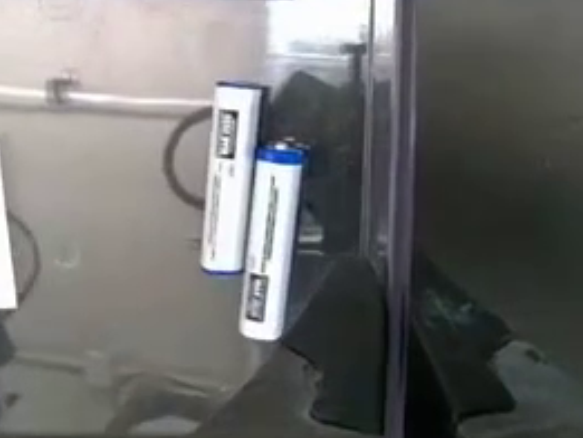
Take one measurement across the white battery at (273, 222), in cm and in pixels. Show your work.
Actual size ≈ 4.2 cm
Opposite edges: (260, 338), (282, 144)
Size in pixels = √((282 - 260)² + (338 - 144)²) = 195 px
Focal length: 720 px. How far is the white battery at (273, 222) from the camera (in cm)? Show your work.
Depth = focal length · actual size / size in pixels = 720 · 4.2 / 195 = 15.5 cm
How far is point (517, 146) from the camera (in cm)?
15.4
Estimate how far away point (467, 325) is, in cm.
7.9
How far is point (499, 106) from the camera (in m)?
0.15
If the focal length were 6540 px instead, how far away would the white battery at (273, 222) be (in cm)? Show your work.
Depth = focal length · actual size / size in pixels = 6540 · 4.2 / 195 = 140.9 cm
